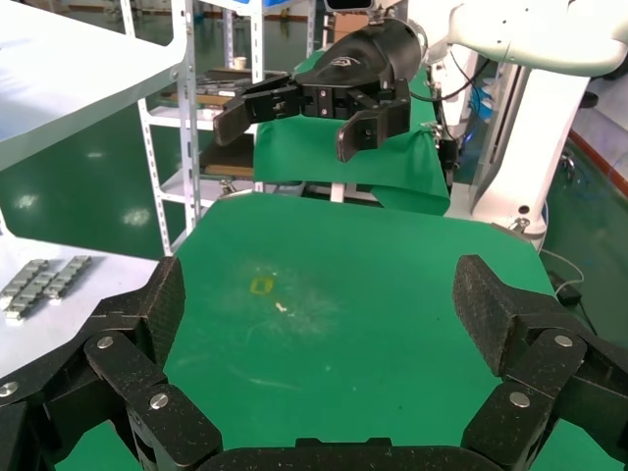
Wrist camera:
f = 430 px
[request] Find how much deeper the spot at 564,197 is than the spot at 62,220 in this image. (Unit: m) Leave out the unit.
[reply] 0.84
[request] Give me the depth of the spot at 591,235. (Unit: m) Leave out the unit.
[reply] 2.60
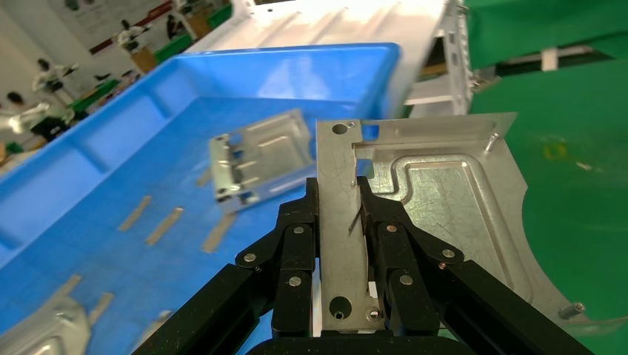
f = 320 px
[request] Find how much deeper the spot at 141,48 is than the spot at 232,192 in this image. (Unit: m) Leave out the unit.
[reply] 3.59
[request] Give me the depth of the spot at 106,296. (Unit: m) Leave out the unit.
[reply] 0.27
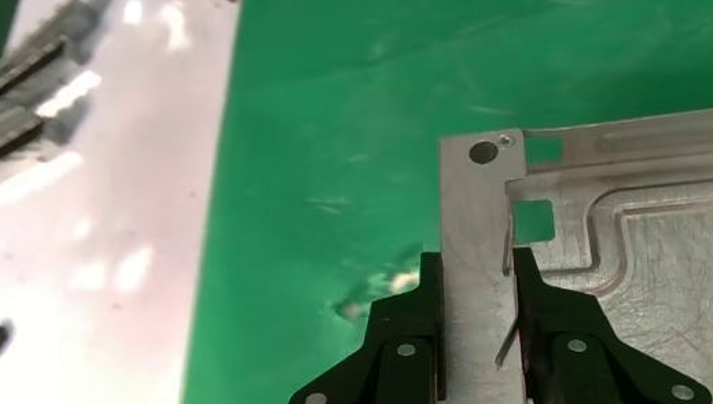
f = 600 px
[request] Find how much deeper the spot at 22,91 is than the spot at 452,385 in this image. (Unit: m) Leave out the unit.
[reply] 0.51
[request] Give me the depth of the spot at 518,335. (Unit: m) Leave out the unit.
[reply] 0.13
